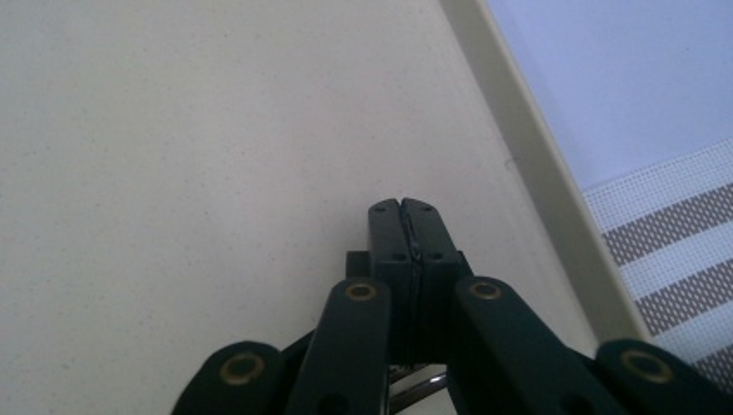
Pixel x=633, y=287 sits 12.0 centimetres from the camera.
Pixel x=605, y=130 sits 13.5 centimetres from the camera.
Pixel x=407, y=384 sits 8.8 centimetres from the camera.
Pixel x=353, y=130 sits 12.4 centimetres from the camera.
